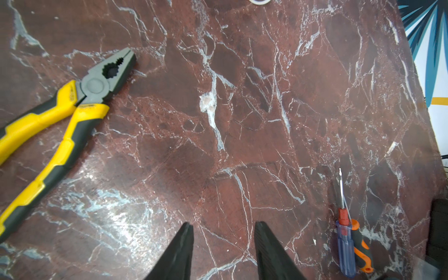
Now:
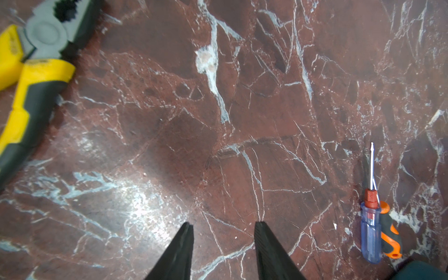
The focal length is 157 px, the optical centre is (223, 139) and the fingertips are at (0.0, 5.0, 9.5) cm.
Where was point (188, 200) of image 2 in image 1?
[188, 215]
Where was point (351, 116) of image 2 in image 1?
[323, 146]
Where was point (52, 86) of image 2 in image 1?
[93, 123]
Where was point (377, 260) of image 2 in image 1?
[353, 275]
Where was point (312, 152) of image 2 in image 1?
[291, 175]
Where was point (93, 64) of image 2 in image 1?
[122, 105]
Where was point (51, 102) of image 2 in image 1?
[89, 134]
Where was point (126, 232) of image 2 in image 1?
[134, 243]
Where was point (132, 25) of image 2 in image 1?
[153, 77]
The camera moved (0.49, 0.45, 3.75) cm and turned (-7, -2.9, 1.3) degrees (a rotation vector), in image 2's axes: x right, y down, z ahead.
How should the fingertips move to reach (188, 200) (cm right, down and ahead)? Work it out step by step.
Same point in image 1: (188, 215)
Lens distortion: small
Corrected for the turn = (188, 215) rotated by (7, 2.9, -1.3) degrees = (199, 193)
Shift in x = 199 − 188 = 11 px
Pixels from centre = 199 − 223 = -24 px
Depth = (focal length × move right − pixels from centre × move ahead) / shift = (157 × 0.49 − (-24) × 3.75) / 11 = (76.93 − (-90)) / 11 = 166.93 / 11 = 15.2 cm
Right of the camera ≈ -3.4 cm
Down from the camera ≈ 5.5 cm
Offset = (right, down, depth) − fingertips = (-3.4, 5.5, 15.2) − (0.0, 5.0, 9.5) = (-3.4, 0.5, 5.7) cm
Between the fingers? no
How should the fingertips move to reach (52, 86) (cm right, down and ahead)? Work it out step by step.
Same point in image 1: (93, 123)
Lens distortion: small
Corrected for the turn = (93, 123) rotated by (7, 2.9, -1.3) degrees = (103, 107)
Shift in x = 103 − 52 = 51 px
Pixels from centre = 103 − 223 = -120 px
Depth = (focal length × move right − pixels from centre × move ahead) / shift = (157 × 0.49 − (-120) × 3.75) / 51 = (76.93 − (-450)) / 51 = 526.93 / 51 = 10.3 cm
Right of the camera ≈ -11.3 cm
Down from the camera ≈ -3.2 cm
Offset = (right, down, depth) − fingertips = (-11.3, -3.2, 10.3) − (0.0, 5.0, 9.5) = (-11.3, -8.2, 0.8) cm
Between the fingers? no
